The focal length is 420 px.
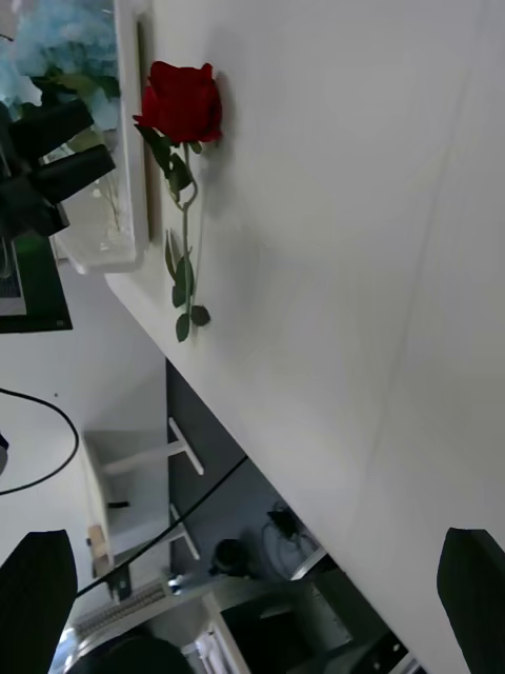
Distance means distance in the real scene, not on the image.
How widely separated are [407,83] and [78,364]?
271.5cm

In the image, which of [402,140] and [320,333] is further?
[320,333]

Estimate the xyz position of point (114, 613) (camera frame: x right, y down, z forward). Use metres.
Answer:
(-1.272, 2.627, 3.909)

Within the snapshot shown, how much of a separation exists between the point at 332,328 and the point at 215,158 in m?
0.236

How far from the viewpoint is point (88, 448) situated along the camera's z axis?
284.9 cm

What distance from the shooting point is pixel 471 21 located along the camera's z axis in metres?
0.198

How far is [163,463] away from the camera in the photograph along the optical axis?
3.430m

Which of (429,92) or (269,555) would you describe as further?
(269,555)

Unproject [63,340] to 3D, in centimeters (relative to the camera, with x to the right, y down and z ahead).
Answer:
(-113.0, 1.3, 253.7)

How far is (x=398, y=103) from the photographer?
24.1cm

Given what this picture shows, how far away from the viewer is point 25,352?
2.445 metres

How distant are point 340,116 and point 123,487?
347.3cm

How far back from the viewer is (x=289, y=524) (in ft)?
6.545

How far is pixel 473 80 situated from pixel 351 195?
9.7cm

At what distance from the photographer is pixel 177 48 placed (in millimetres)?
461

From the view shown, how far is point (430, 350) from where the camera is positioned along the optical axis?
0.257m

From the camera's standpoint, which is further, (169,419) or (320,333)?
(169,419)

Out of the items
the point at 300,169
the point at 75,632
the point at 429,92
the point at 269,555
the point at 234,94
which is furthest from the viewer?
the point at 75,632

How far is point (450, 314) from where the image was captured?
0.787 feet

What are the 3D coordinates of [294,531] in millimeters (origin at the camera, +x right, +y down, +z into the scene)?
(224, 924, 1974)

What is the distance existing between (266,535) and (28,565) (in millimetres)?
2422

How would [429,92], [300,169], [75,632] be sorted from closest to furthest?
[429,92]
[300,169]
[75,632]

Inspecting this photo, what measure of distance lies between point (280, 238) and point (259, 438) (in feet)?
0.781
